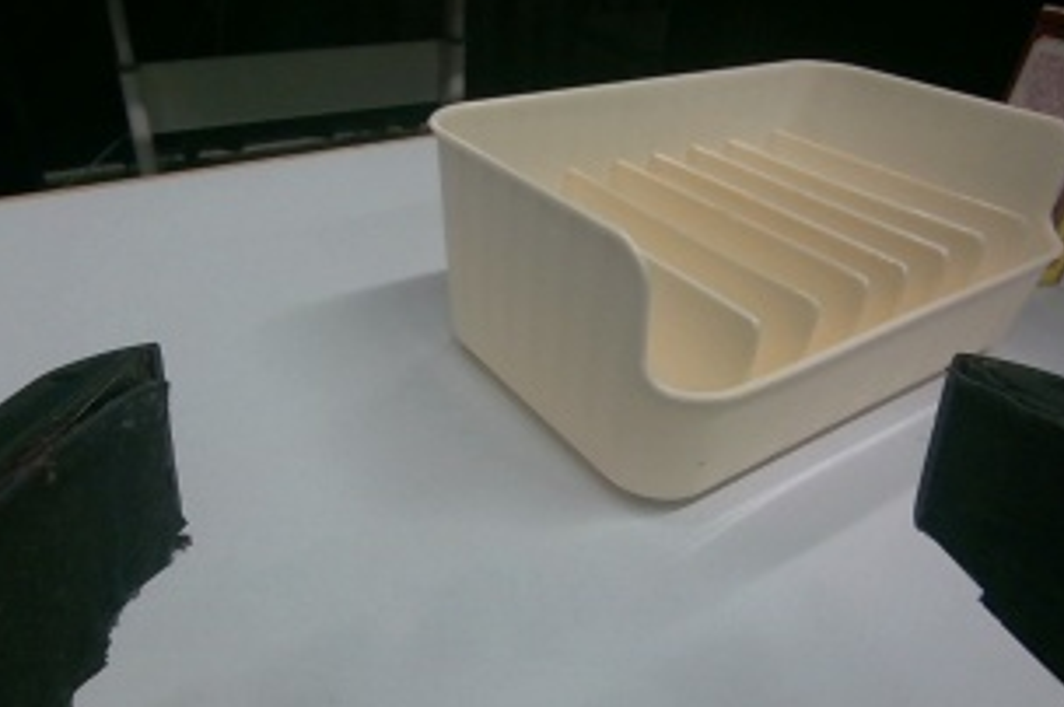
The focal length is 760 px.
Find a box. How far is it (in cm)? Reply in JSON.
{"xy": [747, 236], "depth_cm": 27.7}
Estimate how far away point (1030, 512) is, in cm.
7.5
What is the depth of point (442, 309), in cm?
34.4
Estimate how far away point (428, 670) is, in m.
0.195
